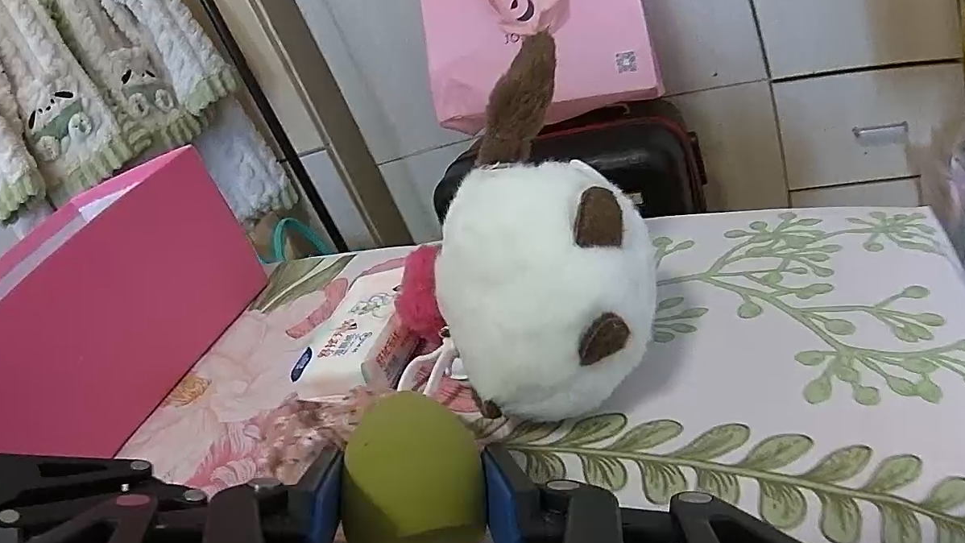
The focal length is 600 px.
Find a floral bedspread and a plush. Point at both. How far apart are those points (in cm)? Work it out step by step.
Floral bedspread: at (818, 379), depth ≈ 16.3 cm
Plush: at (545, 266), depth ≈ 16.5 cm
Gap in the image plane ≈ 10.2 cm
Depth gap = 16.5 - 16.3 = 0.2 cm
Distance = sqrt(gap in the image plane^2 + depth gap^2) = sqrt(10.2^2 + 0.2^2) = 10.2 cm
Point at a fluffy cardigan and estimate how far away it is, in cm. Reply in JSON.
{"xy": [76, 65], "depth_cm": 90.9}
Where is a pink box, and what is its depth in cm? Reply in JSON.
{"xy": [84, 324], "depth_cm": 29.3}
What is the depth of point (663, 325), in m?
0.218
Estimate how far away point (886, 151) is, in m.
0.682
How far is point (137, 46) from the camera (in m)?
1.011
